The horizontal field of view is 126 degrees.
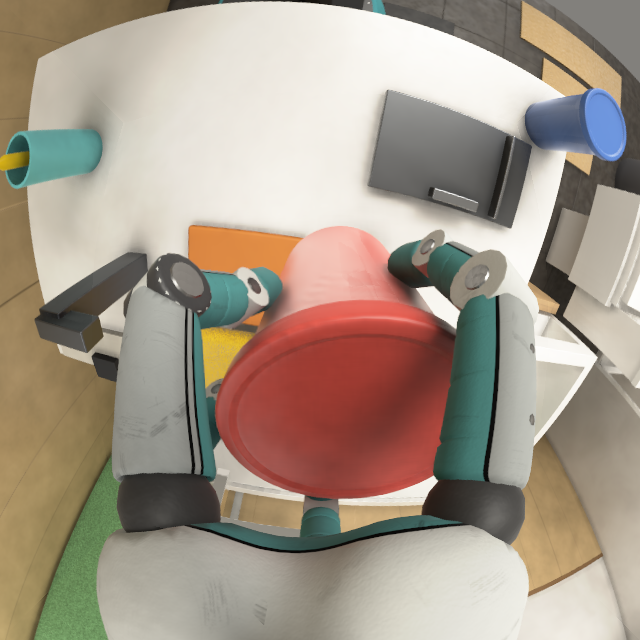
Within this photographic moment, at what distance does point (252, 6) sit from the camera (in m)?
0.192

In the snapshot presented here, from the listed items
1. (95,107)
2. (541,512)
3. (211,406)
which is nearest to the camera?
(211,406)

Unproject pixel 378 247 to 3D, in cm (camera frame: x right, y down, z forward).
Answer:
(3.3, -4.1, 15.7)

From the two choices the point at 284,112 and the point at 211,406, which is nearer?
the point at 211,406

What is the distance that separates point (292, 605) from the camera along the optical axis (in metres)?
0.024

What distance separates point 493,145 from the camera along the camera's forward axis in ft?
0.857

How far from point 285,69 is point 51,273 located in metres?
0.508

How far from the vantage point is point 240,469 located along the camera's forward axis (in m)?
1.157

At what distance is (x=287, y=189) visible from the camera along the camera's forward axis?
315 millimetres

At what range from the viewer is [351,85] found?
250mm

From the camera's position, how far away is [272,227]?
33.8cm

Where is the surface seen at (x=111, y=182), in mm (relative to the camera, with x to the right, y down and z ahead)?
(-290, -191, 300)

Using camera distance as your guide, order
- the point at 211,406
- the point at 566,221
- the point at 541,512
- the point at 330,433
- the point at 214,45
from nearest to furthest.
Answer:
the point at 330,433 < the point at 211,406 < the point at 214,45 < the point at 566,221 < the point at 541,512

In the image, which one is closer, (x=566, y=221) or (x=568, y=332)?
(x=568, y=332)

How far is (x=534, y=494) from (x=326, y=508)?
7.095 feet

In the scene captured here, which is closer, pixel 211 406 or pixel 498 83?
pixel 211 406

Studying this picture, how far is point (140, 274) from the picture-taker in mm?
346

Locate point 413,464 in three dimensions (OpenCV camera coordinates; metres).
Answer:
(0.037, 0.057, 0.102)

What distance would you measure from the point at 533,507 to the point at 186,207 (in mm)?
2248

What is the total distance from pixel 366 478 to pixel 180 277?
0.101 meters

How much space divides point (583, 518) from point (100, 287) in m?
2.658

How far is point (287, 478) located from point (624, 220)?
1.314m

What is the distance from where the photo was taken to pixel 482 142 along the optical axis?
26.2 cm
